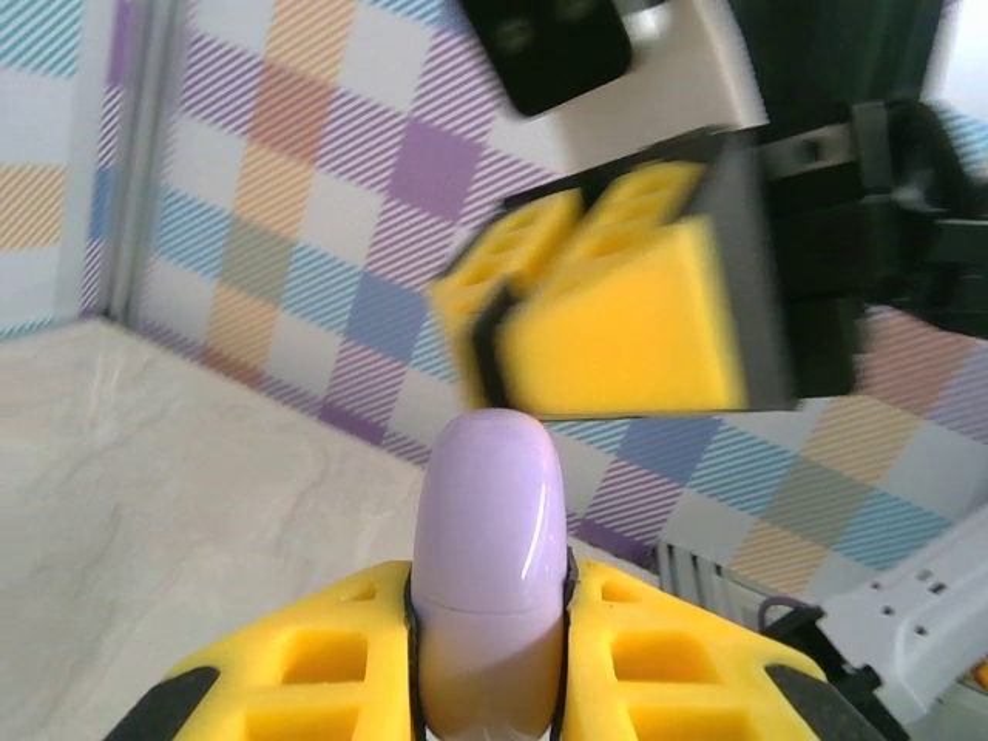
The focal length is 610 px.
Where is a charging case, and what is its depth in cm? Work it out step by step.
Position in the image: (491, 541)
Edge pixels: (411, 575), (567, 575)
Apparent span = 567 − 411 = 156 px
Real span ≈ 1.9 cm
Distance = focal length × real span / apparent span = 610 × 1.9 / 156 = 7.4 cm
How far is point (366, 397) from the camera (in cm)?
75.2
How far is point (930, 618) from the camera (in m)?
0.337
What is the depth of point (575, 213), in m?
0.141
